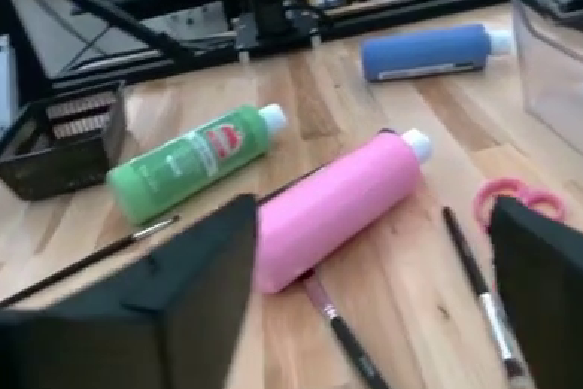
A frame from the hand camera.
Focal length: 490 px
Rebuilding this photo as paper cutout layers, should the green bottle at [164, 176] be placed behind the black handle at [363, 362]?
yes

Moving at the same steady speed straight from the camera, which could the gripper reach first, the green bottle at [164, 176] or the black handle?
the black handle

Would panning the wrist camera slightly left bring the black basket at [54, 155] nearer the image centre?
yes

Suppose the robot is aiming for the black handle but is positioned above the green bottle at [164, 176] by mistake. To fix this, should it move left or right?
right

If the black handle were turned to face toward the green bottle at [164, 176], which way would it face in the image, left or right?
left

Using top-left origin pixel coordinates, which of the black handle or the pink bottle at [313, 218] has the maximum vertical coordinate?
the black handle

